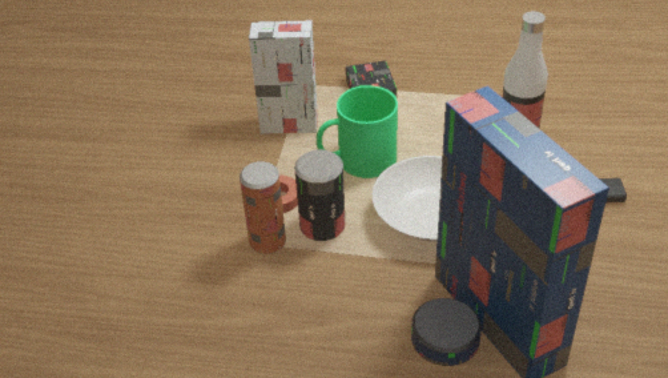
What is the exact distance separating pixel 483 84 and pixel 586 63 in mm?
184

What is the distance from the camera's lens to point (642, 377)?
1079 millimetres

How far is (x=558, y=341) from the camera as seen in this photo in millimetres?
1040

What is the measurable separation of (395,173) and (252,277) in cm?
26.8

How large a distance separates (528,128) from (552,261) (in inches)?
5.68

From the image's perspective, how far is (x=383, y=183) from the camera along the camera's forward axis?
1.29 metres

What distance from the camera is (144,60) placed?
5.260 feet

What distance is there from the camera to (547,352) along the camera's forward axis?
3.424 ft

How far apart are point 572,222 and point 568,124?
561 mm

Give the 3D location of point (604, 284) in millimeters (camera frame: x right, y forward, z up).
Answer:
(353, 1185, -124)

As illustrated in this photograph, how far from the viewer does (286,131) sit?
142.9 centimetres

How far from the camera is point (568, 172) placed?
0.91 meters

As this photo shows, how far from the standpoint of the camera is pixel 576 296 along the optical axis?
99.4 centimetres

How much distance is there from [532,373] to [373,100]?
0.49 meters

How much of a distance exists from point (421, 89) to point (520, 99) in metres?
0.25

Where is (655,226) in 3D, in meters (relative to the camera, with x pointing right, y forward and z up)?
(0.443, 1.256, -0.052)

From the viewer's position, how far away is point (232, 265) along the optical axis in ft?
4.03

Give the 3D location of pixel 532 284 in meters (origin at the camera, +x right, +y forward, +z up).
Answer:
(0.214, 0.974, -0.103)
